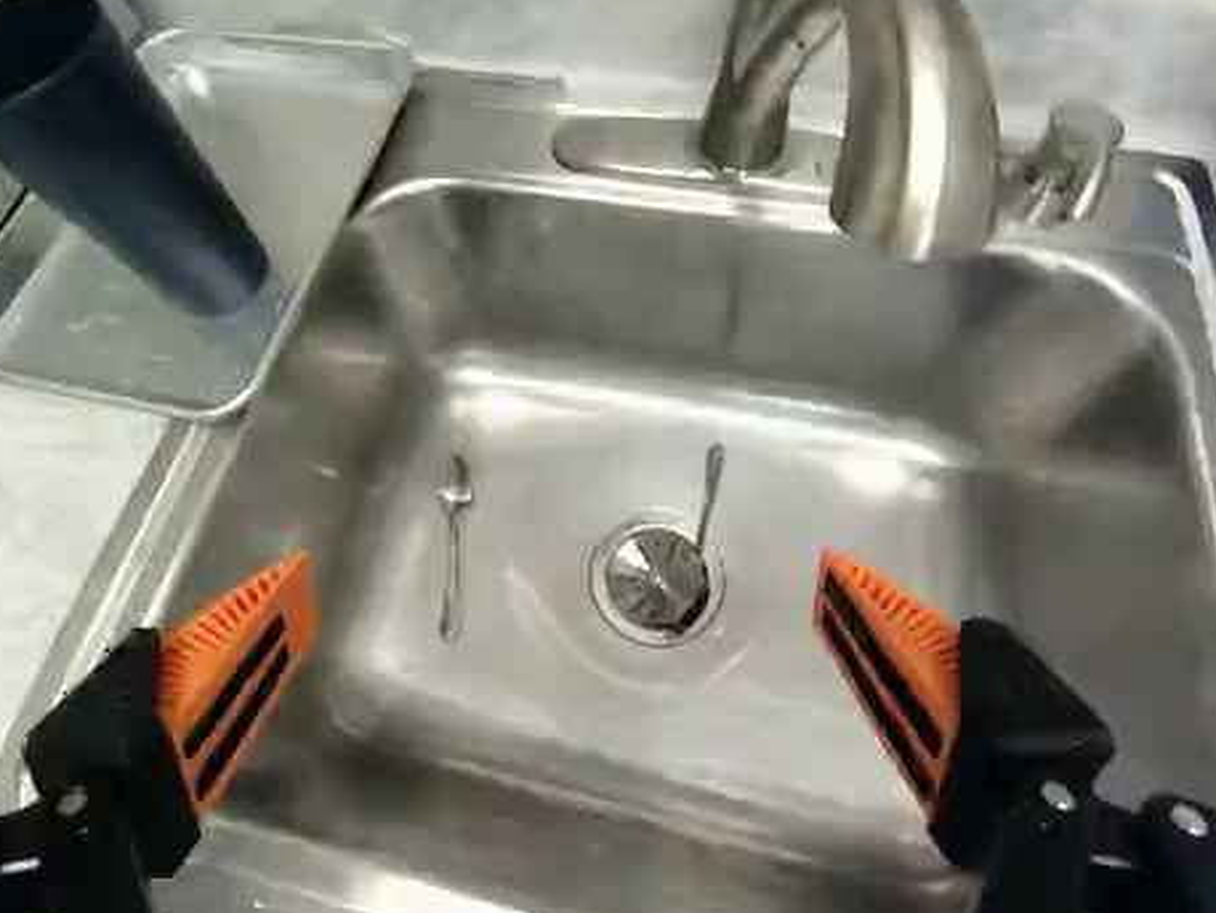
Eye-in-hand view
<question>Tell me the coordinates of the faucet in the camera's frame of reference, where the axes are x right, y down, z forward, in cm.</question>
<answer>(11.2, -7.3, 19.5)</answer>
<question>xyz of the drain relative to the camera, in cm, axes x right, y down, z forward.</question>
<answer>(8.5, 14.0, 55.0)</answer>
